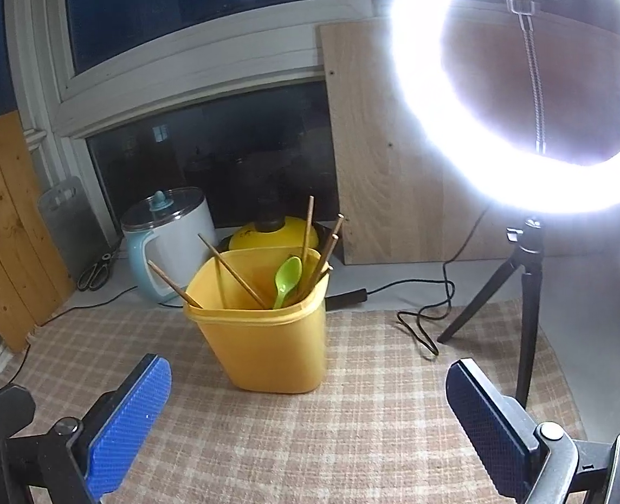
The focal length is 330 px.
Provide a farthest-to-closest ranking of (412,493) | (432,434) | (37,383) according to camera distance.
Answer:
1. (37,383)
2. (432,434)
3. (412,493)

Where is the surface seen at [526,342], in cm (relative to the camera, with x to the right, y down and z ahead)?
(22.4, 9.1, 28.3)

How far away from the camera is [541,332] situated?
0.380 metres

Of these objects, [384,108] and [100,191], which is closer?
[384,108]

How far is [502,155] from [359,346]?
0.964 ft

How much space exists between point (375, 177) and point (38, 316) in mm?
739

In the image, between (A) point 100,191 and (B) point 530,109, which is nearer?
(B) point 530,109

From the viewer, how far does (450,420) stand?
1.012 feet

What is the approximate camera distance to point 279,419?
346 millimetres

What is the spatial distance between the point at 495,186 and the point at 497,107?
0.906 ft

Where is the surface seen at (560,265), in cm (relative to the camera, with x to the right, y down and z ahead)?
(47.4, 2.1, 50.0)

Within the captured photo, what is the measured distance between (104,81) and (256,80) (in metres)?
0.337

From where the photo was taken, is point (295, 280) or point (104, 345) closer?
point (295, 280)

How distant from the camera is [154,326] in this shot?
510 mm

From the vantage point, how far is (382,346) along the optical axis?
0.421 m

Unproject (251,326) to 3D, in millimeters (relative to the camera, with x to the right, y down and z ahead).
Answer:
(-54, 69, 301)

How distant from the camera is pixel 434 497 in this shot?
0.236m

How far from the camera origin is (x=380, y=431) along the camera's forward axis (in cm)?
31.5

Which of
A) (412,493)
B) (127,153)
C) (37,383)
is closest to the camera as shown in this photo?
(412,493)

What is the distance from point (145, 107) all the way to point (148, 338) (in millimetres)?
445

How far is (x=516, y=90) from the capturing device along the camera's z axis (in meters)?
0.421

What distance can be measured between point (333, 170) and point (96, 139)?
0.584 m

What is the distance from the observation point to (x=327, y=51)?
45.3cm
